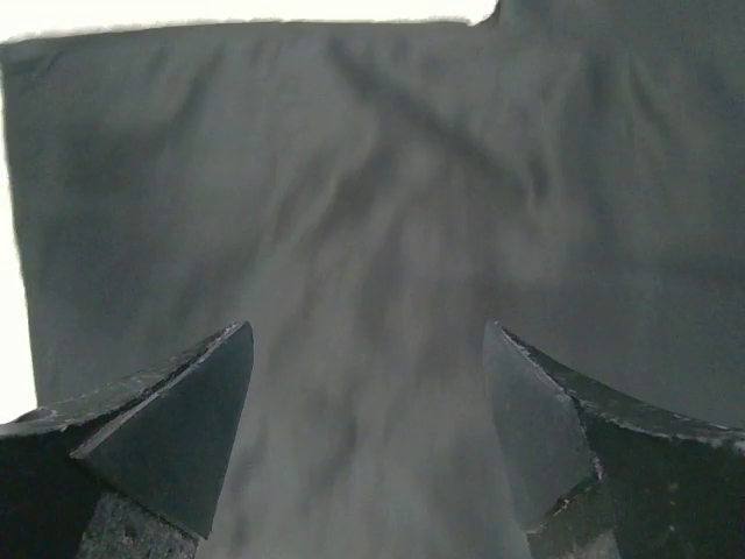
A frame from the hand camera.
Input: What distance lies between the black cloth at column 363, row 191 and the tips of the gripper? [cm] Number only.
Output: 13.6
